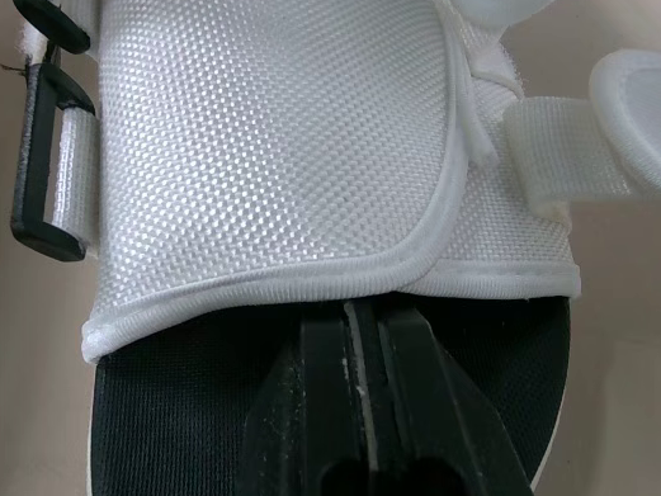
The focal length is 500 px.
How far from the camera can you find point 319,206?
0.260 ft

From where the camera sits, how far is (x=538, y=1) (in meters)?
0.098

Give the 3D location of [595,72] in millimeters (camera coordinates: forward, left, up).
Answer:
(93, -48, 32)

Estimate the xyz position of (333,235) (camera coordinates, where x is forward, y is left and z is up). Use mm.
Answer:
(77, 0, 2)

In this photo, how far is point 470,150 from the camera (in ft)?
0.333

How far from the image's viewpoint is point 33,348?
116 mm

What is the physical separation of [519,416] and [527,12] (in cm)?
7.9

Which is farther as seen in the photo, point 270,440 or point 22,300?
point 22,300

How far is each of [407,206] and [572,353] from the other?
0.212 ft

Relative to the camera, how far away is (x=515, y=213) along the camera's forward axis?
0.102m

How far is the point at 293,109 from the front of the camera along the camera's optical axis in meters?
0.087

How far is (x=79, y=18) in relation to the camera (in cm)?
9.9

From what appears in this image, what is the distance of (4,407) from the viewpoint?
108 mm

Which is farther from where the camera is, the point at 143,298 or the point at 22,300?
the point at 22,300

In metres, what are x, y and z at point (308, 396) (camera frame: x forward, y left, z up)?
(0.060, 0.003, -0.018)

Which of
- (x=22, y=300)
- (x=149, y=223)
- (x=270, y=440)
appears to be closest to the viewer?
(x=270, y=440)

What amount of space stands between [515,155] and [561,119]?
0.43 inches

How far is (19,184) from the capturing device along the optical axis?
0.269 ft

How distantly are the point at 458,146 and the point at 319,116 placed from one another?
3.0 cm

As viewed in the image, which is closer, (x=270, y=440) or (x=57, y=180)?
(x=270, y=440)

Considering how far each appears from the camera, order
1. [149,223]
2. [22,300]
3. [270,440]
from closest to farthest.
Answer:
[270,440]
[149,223]
[22,300]

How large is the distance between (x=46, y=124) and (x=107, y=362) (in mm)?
45
